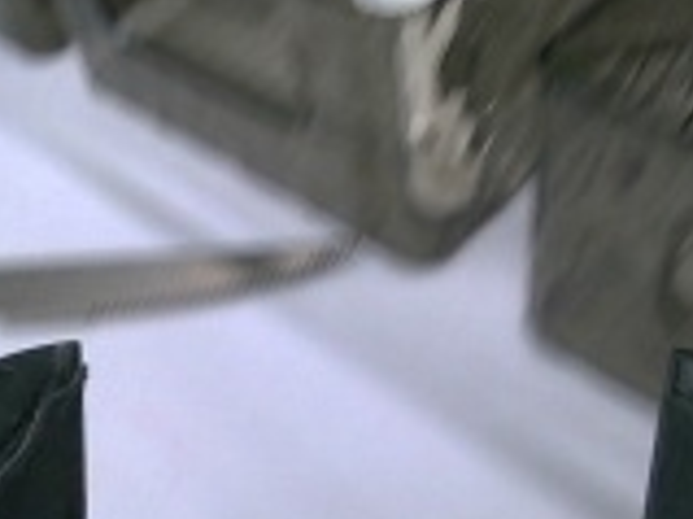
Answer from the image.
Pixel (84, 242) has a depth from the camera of twenty-seven centimetres.
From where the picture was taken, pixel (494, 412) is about twenty-one centimetres away.
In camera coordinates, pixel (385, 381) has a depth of twenty-two centimetres.
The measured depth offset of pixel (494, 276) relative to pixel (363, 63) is three centimetres.
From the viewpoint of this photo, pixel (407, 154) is twenty-two centimetres away.
